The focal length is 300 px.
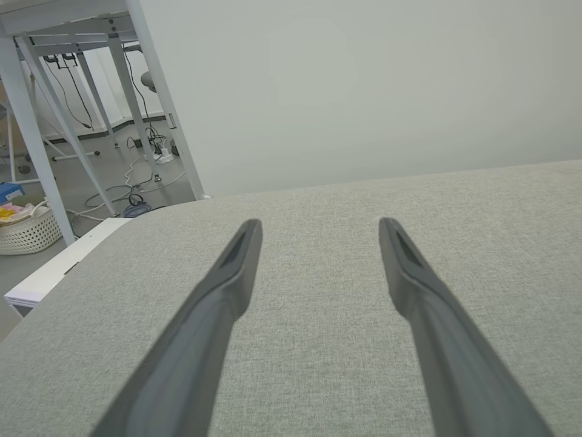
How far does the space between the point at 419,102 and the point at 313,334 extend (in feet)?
1.833

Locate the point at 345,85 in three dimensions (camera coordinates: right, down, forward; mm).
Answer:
(114, -278, 600)

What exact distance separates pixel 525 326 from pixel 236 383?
8.59 inches

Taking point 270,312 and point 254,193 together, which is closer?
point 270,312

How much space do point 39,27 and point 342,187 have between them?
91.9cm

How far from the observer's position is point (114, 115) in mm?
2563

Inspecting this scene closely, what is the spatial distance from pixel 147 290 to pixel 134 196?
1319mm

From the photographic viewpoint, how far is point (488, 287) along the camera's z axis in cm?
24.1

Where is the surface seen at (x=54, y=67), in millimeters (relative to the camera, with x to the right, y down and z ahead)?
(-1587, -1017, 1964)

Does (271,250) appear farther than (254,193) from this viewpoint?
No

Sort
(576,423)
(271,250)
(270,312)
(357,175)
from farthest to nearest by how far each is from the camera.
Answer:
(357,175) → (271,250) → (270,312) → (576,423)

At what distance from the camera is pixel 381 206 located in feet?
1.228

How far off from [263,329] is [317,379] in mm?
63

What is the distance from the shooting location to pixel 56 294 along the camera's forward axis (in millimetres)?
367

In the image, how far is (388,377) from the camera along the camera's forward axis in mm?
202

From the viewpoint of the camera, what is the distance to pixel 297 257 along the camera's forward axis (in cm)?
31.8

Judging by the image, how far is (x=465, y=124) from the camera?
2.023ft

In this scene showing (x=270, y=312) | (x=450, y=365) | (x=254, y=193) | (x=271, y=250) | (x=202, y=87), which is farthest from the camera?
(x=202, y=87)

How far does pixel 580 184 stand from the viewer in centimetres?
34.9

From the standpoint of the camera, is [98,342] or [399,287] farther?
[98,342]

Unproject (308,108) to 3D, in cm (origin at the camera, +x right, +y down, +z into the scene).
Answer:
(3.9, -24.0, 63.4)

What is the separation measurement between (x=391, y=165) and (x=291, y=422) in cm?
61.0

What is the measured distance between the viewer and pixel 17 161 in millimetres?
2107
